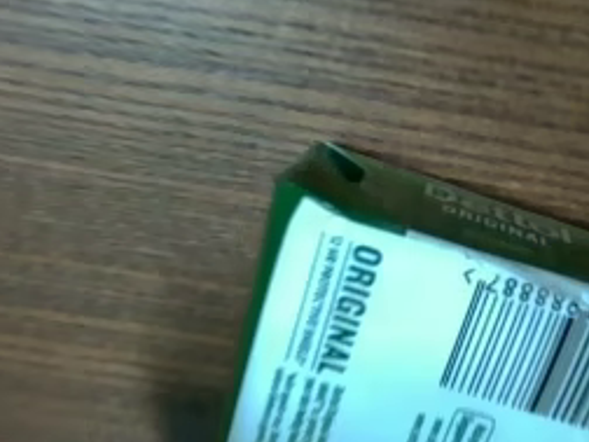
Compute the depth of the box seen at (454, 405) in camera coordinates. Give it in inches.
Around 3.5 inches.
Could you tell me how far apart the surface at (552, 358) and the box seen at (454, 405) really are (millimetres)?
Around 13 millimetres.
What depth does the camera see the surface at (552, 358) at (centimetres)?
Around 8.6 centimetres.
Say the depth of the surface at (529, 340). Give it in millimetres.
Around 86 millimetres.
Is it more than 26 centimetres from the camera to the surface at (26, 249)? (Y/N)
N.
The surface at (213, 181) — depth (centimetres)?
Around 11.7 centimetres.
